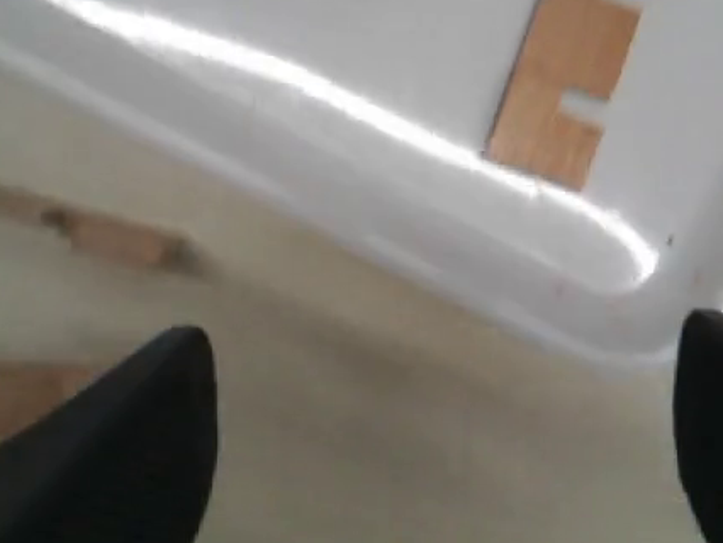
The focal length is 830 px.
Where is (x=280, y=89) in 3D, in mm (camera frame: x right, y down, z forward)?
(-20, -44, 200)

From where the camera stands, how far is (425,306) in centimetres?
20.6

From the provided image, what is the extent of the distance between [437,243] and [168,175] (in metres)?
0.066

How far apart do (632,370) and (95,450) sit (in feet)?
0.501

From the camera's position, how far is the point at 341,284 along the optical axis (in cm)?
20.5

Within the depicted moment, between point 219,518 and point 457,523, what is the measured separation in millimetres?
57

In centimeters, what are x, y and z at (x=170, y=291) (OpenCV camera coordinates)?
(-4.5, 0.4, 20.2)

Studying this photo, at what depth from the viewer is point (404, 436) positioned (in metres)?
0.209

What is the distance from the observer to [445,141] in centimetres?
20.4

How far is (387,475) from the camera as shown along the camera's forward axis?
21.0cm

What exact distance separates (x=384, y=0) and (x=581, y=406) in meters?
0.112

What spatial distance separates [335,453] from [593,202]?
0.088 m

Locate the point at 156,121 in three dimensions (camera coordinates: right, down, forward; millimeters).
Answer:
(-48, -35, 197)

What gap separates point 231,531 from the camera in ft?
0.682

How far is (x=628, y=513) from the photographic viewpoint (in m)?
0.215

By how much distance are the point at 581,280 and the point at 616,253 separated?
0.038 feet

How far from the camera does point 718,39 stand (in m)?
0.207

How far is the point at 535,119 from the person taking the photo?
20.3 cm
